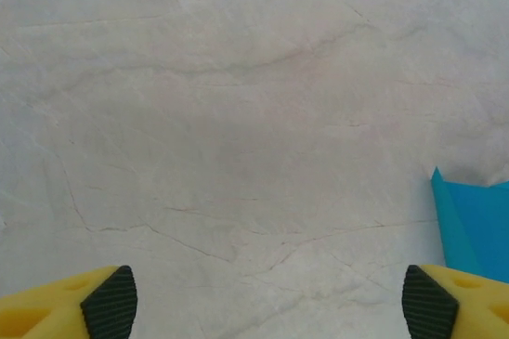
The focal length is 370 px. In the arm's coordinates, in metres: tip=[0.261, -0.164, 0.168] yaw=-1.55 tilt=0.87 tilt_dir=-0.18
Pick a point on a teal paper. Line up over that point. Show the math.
Teal paper: pixel (491, 238)
Going straight down, the gripper lands at: (211, 293)
Gap right in the picture ≈ 0.188 m
Gap up in the picture ≈ 0.033 m
Picture right, in the arm's axes = (cos(yaw), sin(yaw)) = (cos(-1.55), sin(-1.55)) = (0.021, -1.000)
Picture up, in the arm's axes = (-sin(yaw), cos(yaw)) = (1.000, 0.021)
Move = gap right × picture right + gap up × picture up = 0.188 × (0.021, -1.000) + 0.033 × (1.000, 0.021) = (0.037, -0.187) m
Goal = tip + move = (0.261, -0.164) + (0.037, -0.187) = (0.298, -0.351) m
Length of the move = √(0.037² + (-0.187)²) = 0.191 m
Lined up already (within 0.02 m)? 0.191 ≥ 0.02, so no
